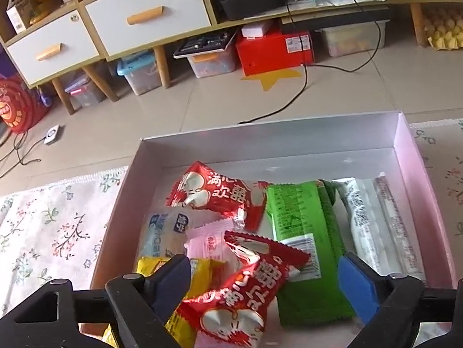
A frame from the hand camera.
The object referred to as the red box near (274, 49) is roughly 22.7 cm long.
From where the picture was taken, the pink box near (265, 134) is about 30.2 cm away.
